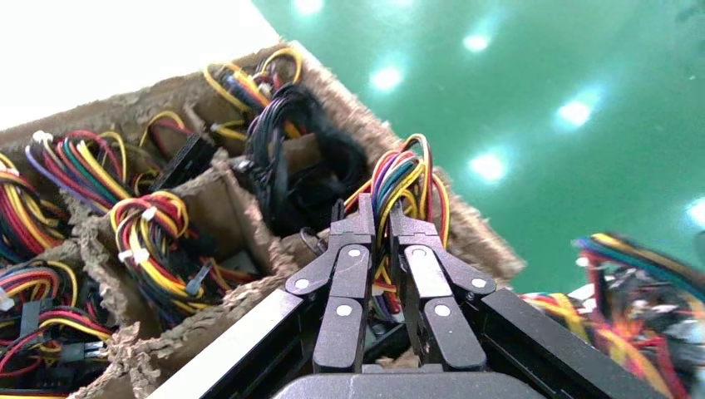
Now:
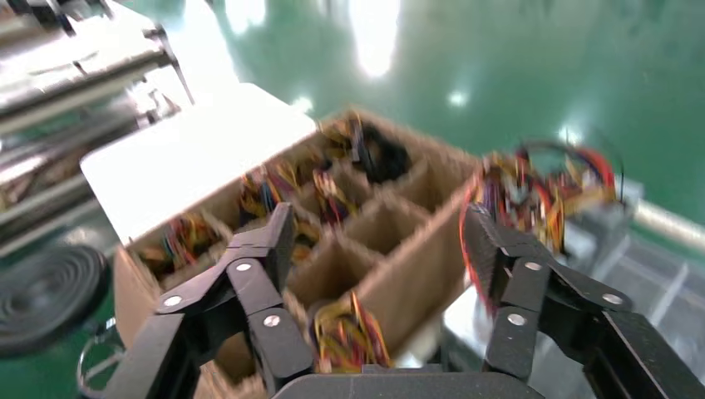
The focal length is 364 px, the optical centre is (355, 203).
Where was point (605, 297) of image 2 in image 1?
on the gripper
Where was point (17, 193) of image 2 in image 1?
out of view
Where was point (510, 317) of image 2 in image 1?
on the gripper
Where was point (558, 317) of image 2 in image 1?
on the gripper
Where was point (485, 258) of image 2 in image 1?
on the gripper
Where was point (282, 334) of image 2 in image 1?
on the gripper
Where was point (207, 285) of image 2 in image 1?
on the gripper
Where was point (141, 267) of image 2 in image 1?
out of view
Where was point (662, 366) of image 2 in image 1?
on the gripper
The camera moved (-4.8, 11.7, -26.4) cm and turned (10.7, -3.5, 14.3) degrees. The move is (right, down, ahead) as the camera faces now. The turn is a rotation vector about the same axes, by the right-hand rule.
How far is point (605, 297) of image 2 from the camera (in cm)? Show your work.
Same point in image 1: it moves with the camera, so can't triangulate
Depth by eye ≈ 9.6 cm
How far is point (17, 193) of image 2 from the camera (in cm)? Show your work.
Same point in image 1: out of view, so can't triangulate
Depth by eye ≈ 136.9 cm
